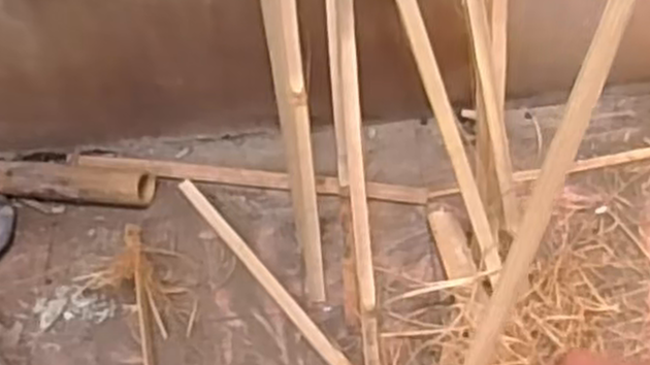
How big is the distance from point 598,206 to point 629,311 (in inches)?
7.35

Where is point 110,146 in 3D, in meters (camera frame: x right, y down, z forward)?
(-0.353, -0.058, 1.388)

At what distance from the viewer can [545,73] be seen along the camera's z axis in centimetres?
125.5

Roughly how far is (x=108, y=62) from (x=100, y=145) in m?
0.189

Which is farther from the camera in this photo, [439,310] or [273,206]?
[273,206]

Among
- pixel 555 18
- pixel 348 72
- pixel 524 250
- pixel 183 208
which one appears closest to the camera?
pixel 524 250

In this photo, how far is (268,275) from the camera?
3.985ft

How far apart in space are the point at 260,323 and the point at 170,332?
128 mm

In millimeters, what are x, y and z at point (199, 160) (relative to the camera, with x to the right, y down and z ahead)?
(-208, -36, 1386)

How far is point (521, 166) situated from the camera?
4.288 ft

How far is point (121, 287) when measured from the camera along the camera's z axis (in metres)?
1.220

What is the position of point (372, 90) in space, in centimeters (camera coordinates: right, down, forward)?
(8.4, -15.7, 137.4)

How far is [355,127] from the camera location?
1.067m

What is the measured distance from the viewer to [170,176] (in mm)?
1338

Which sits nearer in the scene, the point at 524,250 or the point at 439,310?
the point at 524,250

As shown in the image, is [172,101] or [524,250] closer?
[524,250]

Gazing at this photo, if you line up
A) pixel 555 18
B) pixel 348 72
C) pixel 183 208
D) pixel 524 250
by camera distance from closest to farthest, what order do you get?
pixel 524 250, pixel 348 72, pixel 555 18, pixel 183 208

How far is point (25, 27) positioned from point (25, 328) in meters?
0.431

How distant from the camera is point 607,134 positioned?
1281mm

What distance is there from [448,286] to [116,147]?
62.4cm

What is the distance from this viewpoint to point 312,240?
1.141 meters

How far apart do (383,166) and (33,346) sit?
0.596 meters

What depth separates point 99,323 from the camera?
3.954ft
